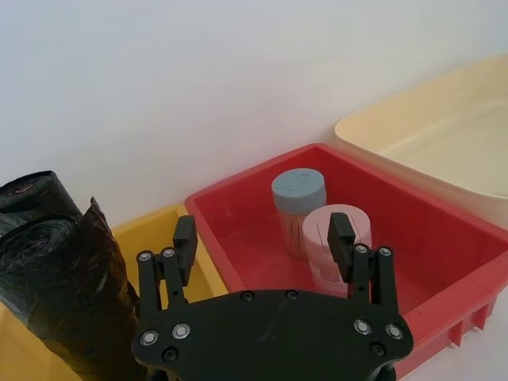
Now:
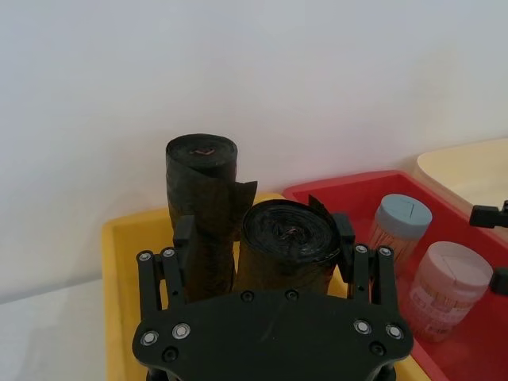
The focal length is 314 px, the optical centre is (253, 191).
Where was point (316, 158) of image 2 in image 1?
[209, 158]
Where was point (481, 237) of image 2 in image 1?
[389, 188]
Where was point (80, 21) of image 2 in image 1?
out of view
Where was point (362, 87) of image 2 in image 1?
[222, 76]
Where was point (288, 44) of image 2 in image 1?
[110, 63]
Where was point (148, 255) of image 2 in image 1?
on the gripper
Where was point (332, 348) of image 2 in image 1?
on the gripper
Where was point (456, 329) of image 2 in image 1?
hidden
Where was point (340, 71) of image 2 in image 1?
[185, 68]
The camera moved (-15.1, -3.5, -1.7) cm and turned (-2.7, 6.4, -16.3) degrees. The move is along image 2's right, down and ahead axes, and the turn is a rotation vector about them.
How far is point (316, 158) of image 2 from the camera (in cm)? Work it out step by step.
Match in image 1: (209, 158)
Lens distortion: small
Corrected for the turn = (209, 158) rotated by (2.7, -6.4, 16.3) degrees = (186, 126)
Parallax in x = 186 - 316 = -130 px
Pixels from centre = 186 - 253 = -67 px
Depth = (focal length · move right - pixels from centre · move ahead) / parallax = (314 · (-15.1) - (-67) · (-1.7)) / (-130) = (-4741.4 - 113.9) / (-130) = -4855.3 / (-130) = 37.3 cm
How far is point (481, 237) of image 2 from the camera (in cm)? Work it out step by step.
Match in image 1: (389, 188)
Lens distortion: small
Corrected for the turn = (389, 188) rotated by (2.7, -6.4, 16.3) degrees = (347, 206)
Parallax in x = 347 - 481 = -134 px
Pixels from centre = 347 - 253 = 94 px
Depth = (focal length · move right - pixels from centre · move ahead) / parallax = (314 · (-15.1) - 94 · (-1.7)) / (-134) = (-4741.4 - (-159.8)) / (-134) = -4581.6 / (-134) = 34.2 cm
